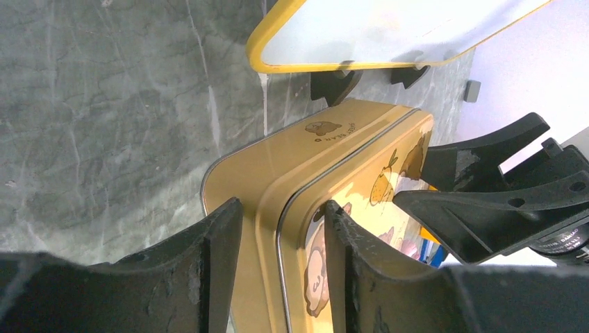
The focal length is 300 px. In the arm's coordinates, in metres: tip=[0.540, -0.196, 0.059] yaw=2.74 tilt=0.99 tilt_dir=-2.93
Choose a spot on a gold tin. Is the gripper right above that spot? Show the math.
Gold tin: pixel (346, 155)
Where the gripper would land: (217, 176)
Gap right in the picture ≈ 0.050 m
Gap up in the picture ≈ 0.013 m
Picture right, in the arm's axes = (cos(yaw), sin(yaw)) = (cos(2.74), sin(2.74)) = (-0.920, 0.391)
Picture up, in the arm's axes = (-sin(yaw), cos(yaw)) = (-0.391, -0.920)
Move = gap right × picture right + gap up × picture up = 0.050 × (-0.920, 0.391) + 0.013 × (-0.391, -0.920) = (-0.051, 0.008) m
Goal = tip + move = (0.540, -0.196) + (-0.051, 0.008) = (0.489, -0.188) m
Length of the move = √((-0.051)² + 0.008²) = 0.052 m
Lined up (within 0.02 m)? 0.052 ≥ 0.02, so no
